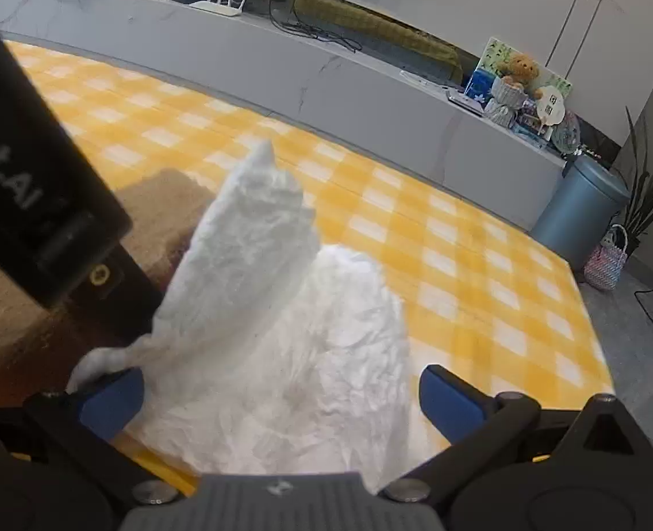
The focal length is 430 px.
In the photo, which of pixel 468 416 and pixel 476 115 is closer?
pixel 468 416

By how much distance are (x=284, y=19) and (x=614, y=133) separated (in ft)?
4.940

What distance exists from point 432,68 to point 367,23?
325mm

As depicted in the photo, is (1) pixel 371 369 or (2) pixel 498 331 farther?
(2) pixel 498 331

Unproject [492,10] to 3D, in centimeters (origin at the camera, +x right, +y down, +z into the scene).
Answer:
(68.1, -99.5, 139.5)

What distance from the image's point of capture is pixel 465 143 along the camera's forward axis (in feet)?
4.869

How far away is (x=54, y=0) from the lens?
144.6 centimetres

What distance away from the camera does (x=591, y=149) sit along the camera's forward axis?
62.27 inches

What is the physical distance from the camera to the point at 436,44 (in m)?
1.554

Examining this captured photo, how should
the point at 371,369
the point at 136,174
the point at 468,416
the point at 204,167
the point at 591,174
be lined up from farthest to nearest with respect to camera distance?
the point at 591,174
the point at 204,167
the point at 136,174
the point at 371,369
the point at 468,416

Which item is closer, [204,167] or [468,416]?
[468,416]

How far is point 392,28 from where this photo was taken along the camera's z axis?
61.42 inches

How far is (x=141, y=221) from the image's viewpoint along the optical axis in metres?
0.135

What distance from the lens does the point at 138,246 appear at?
12.4 cm

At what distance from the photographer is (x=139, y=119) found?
0.346 metres

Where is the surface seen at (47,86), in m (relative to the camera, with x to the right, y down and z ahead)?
(-0.280, -0.185, 0.344)

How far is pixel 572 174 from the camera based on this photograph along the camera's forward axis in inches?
51.66

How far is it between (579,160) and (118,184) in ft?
4.958

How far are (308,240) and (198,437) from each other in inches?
3.26

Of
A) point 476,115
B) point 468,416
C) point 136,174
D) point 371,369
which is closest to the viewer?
point 468,416

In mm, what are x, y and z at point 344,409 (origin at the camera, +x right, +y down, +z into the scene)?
(7, 50, 144)

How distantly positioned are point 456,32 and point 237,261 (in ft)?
5.682

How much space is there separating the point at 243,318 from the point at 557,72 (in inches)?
71.99
